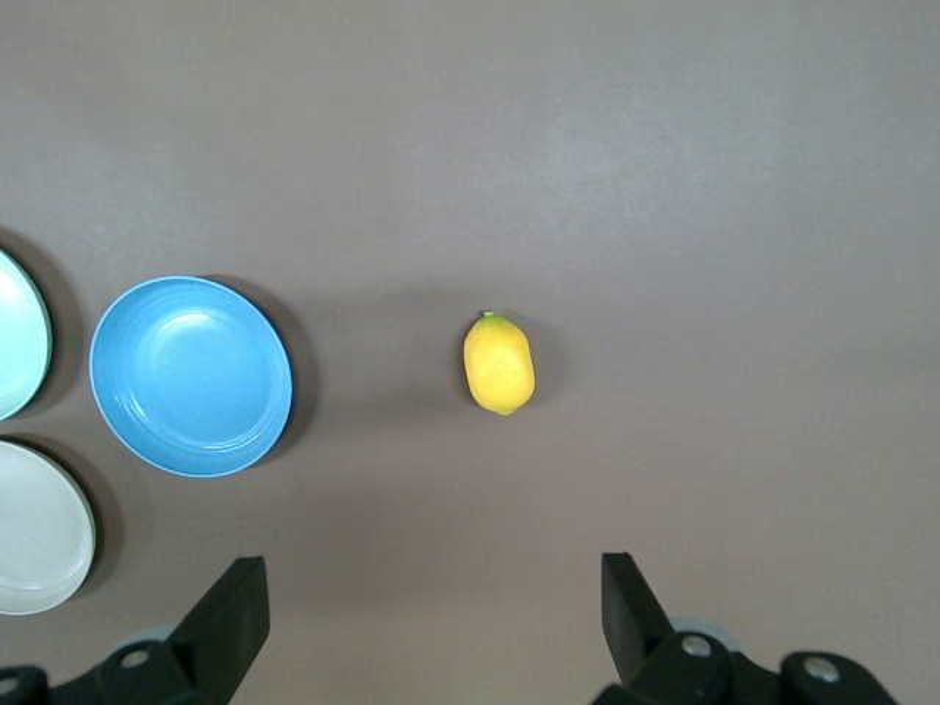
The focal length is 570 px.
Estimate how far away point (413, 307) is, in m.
0.530
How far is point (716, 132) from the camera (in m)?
0.480
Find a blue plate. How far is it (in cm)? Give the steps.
Pixel: (191, 367)
Endpoints: (115, 301), (266, 452)
Span in the image = sqrt((266 - 115)^2 + (452 - 301)^2) = 214 px
True span ≈ 19.7 cm
Depth = focal length * true span / span in the image = 570 * 19.7 / 214 = 52.5 cm
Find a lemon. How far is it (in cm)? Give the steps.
Pixel: (497, 359)
Endpoints: (487, 311), (509, 413)
Span in the image = sqrt((509 - 487)^2 + (413 - 311)^2) = 104 px
True span ≈ 9.1 cm
Depth = focal length * true span / span in the image = 570 * 9.1 / 104 = 49.9 cm
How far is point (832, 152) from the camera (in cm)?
47.7
